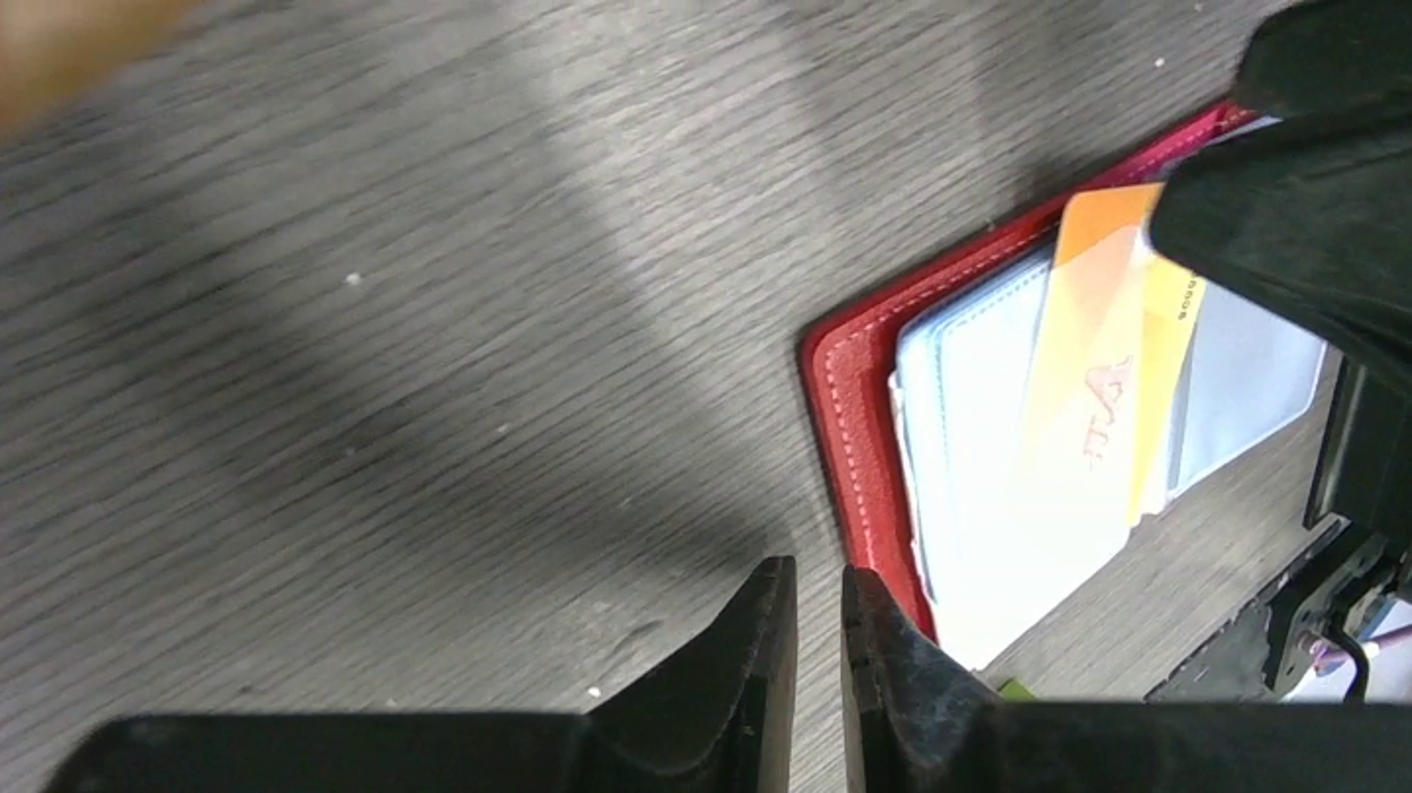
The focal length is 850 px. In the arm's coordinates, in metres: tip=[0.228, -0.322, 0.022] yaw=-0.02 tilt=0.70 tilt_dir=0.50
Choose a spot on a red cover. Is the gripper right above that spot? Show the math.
Red cover: pixel (849, 348)
Where the gripper would land: (784, 554)
Error right in the picture: about 0.010 m
Error up in the picture: about 0.040 m
Picture right, in the arm's axes = (cos(yaw), sin(yaw)) = (cos(-0.02), sin(-0.02)) = (1.000, -0.020)
Picture up, in the arm's axes = (-sin(yaw), cos(yaw)) = (0.020, 1.000)
Move = error right * picture right + error up * picture up = 0.010 * (1.000, -0.020) + 0.040 * (0.020, 1.000) = (0.011, 0.040) m
Target = tip + move = (0.228, -0.322) + (0.011, 0.040) = (0.239, -0.282) m
Distance to move = sqrt(0.011^2 + 0.040^2) = 0.041 m
Lined up (within 0.02 m)? 0.041 >= 0.02, so no
